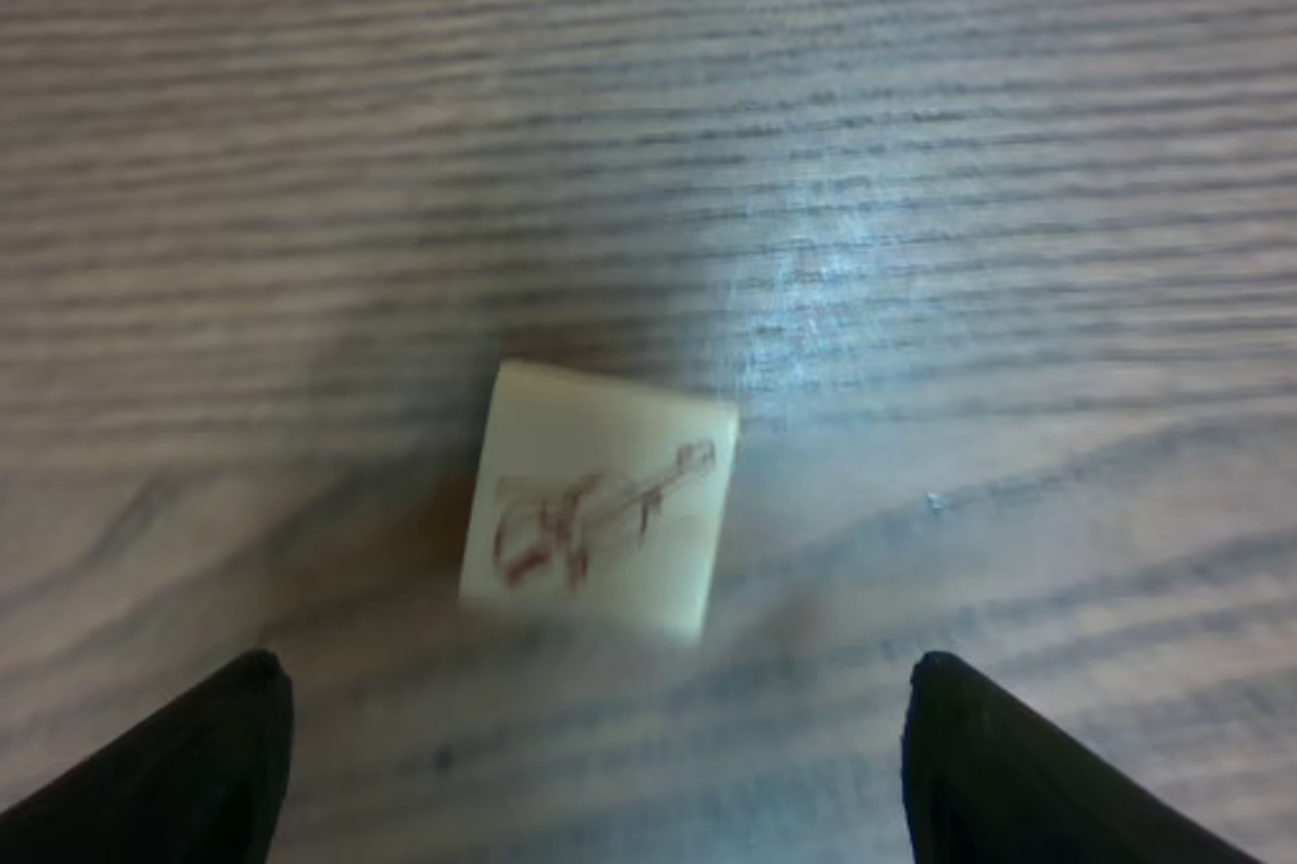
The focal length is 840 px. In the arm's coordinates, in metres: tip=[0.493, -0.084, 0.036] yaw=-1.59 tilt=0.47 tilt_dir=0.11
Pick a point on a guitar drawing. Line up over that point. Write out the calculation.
Guitar drawing: pixel (598, 537)
Spot straight below the gripper: (593, 622)
Error right in the image ~ 0.003 m
Error up in the image ~ 0.018 m
Image right, in the arm's axes = (cos(yaw), sin(yaw)) = (cos(-1.59), sin(-1.59)) = (-0.019, -1.000)
Image up, in the arm's axes = (-sin(yaw), cos(yaw)) = (1.000, -0.019)
Move = error right * image right + error up * image up = 0.003 * (-0.019, -1.000) + 0.018 * (1.000, -0.019) = (0.018, -0.003) m
New position = tip + move = (0.493, -0.084) + (0.018, -0.003) = (0.511, -0.087) m
Length of the move = sqrt(0.018**2 + (-0.003)**2) = 0.018 m
Lined up already (within 0.02 m)? 0.018 < 0.02, so yes
